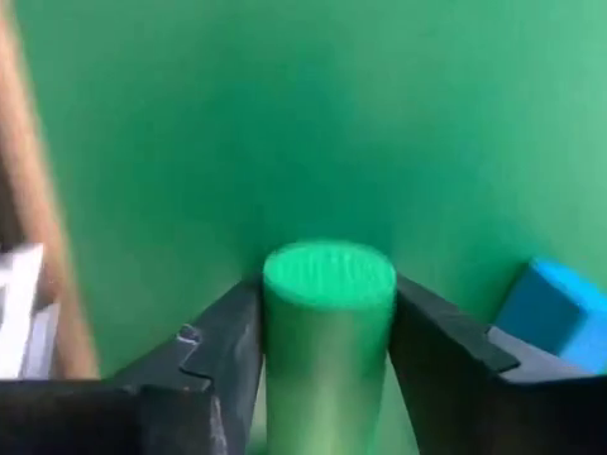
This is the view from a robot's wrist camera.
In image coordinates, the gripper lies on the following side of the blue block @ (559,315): left.
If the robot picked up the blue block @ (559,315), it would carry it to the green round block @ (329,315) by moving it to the left in the frame.
